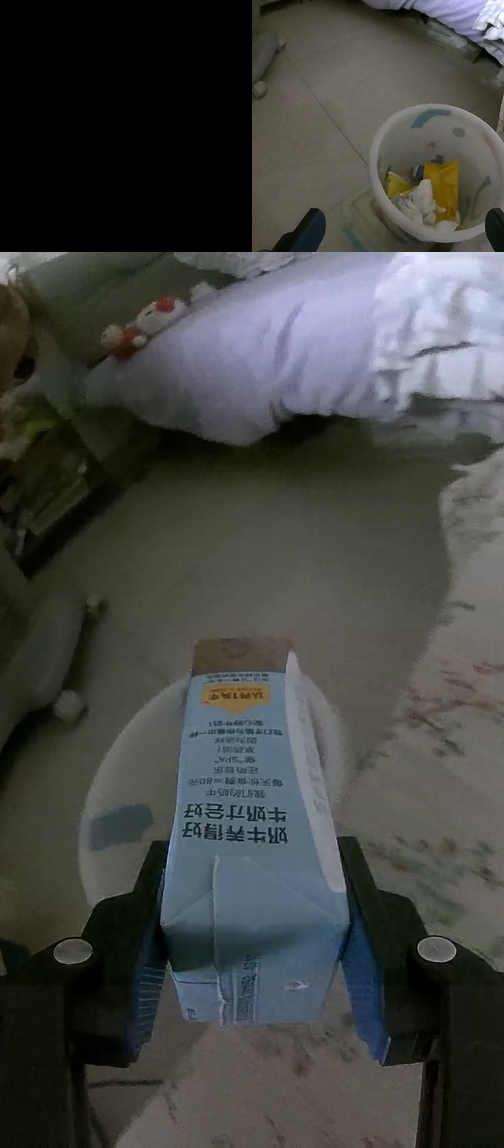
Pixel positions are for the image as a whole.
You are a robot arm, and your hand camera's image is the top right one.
Seen from the camera, the spot at (x=357, y=32) lies at a depth of 98 cm.
From where the picture was taken, the spot at (x=352, y=97) is about 72 cm away.
When the spot at (x=304, y=133) and the spot at (x=331, y=206) are compared by distance to the camera, the closer is the spot at (x=331, y=206).
